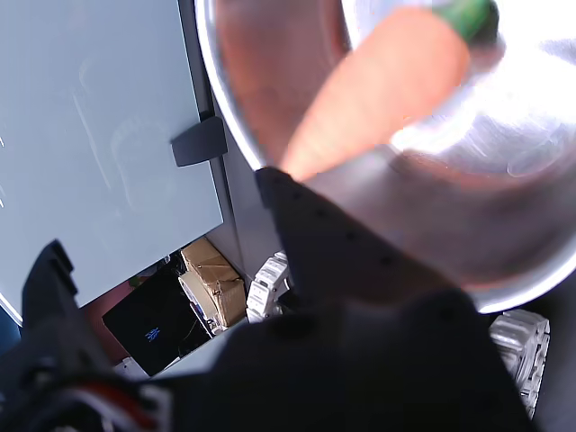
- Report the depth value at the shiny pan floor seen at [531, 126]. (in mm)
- Approx. 168mm
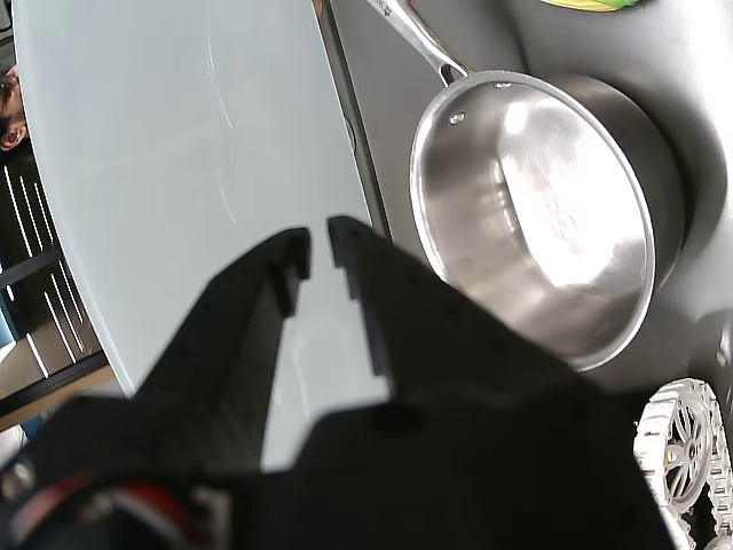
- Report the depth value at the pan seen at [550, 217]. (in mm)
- Approx. 401mm
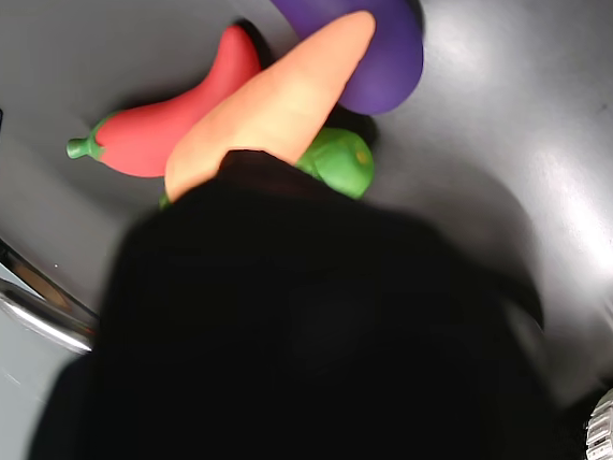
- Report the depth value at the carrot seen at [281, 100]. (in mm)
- Approx. 149mm
